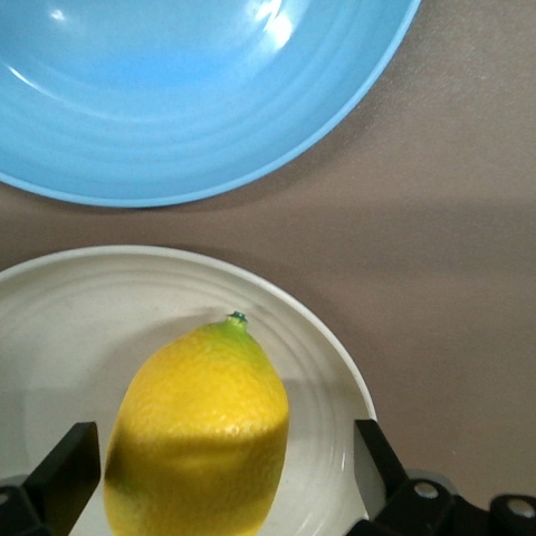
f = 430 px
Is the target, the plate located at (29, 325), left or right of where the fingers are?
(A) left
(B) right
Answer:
A
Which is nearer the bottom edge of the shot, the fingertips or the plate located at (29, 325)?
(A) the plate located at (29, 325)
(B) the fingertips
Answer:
B
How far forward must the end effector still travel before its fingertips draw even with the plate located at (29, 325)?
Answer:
6 millimetres
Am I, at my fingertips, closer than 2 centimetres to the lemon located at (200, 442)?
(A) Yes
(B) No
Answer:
B
